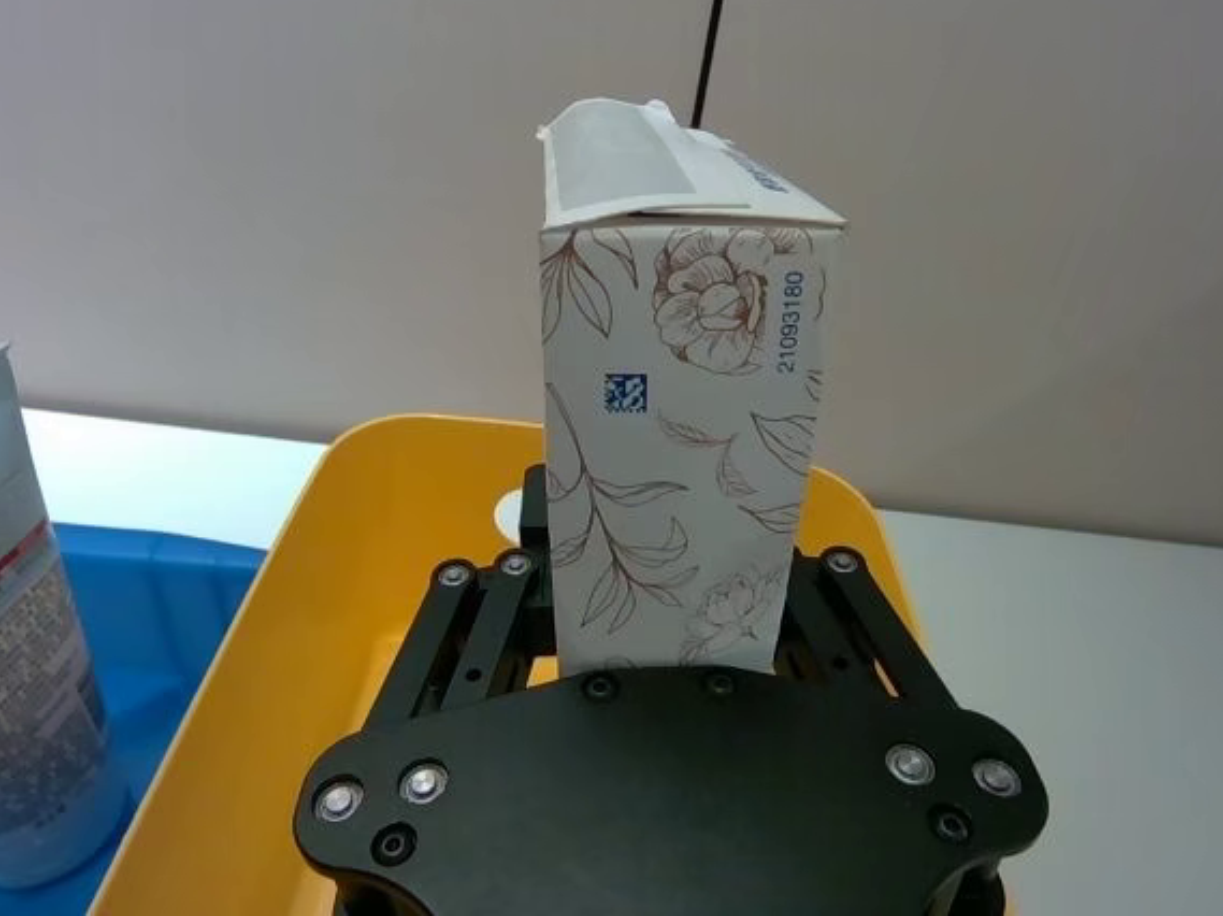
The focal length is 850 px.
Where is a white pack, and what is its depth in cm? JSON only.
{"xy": [680, 424], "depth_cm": 10.6}
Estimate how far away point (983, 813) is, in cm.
10.0
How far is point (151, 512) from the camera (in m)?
0.425
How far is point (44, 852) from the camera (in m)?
0.262
